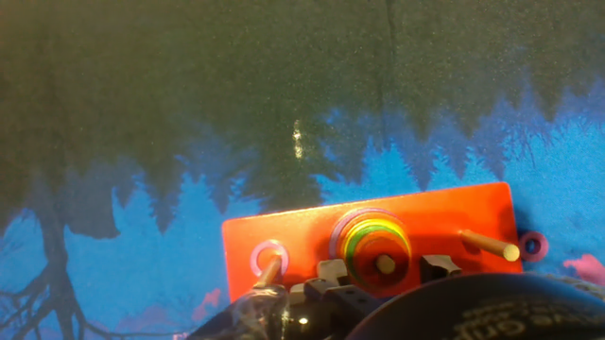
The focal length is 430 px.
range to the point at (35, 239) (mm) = 276
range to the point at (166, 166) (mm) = 278
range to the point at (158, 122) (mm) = 279
